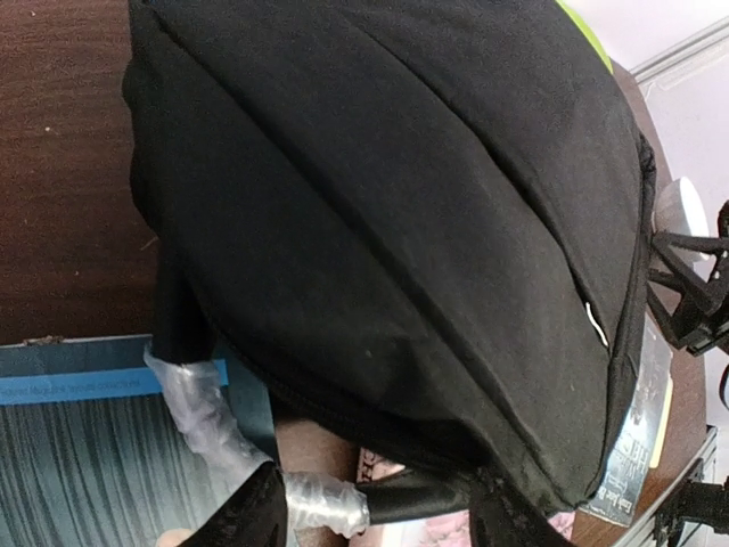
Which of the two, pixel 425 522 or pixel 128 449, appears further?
pixel 425 522

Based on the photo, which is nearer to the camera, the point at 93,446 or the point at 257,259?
the point at 257,259

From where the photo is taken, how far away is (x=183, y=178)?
91mm

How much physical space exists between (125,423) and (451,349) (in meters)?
0.127

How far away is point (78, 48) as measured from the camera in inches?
6.38

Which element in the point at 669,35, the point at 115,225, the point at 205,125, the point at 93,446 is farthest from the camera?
the point at 669,35

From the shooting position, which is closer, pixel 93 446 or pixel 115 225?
pixel 93 446

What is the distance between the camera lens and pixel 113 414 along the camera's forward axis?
0.400ft

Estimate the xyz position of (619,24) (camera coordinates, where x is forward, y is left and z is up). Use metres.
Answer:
(0.458, -0.419, 0.445)

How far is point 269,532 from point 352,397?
43mm

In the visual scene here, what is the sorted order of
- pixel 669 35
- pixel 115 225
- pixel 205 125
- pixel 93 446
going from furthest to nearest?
pixel 669 35, pixel 115 225, pixel 93 446, pixel 205 125

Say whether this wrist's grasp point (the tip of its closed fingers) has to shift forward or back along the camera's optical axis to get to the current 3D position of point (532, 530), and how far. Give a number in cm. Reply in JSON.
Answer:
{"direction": "back", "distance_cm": 3.4}

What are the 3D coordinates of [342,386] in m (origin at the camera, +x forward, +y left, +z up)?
(0.100, 0.009, -0.027)

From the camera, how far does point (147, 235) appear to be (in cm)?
17.4

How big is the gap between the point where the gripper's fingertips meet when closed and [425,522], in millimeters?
106

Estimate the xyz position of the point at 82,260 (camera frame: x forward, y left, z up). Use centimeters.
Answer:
(15.6, 14.8, 1.3)

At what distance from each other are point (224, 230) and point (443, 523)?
17.7cm

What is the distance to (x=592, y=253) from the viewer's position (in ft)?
0.609

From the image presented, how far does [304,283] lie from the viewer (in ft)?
0.317

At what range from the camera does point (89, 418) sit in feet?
0.383

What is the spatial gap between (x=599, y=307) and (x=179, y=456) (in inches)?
8.46

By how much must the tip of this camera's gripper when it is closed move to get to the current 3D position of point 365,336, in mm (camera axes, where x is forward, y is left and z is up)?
(5, 3, 40)

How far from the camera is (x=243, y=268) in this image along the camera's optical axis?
0.094m

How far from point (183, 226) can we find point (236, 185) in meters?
0.018

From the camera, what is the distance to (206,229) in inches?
3.64

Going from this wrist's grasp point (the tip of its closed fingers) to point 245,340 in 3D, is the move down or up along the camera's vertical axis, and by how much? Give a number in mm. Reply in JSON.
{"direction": "up", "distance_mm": 39}

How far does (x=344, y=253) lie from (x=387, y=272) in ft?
0.041
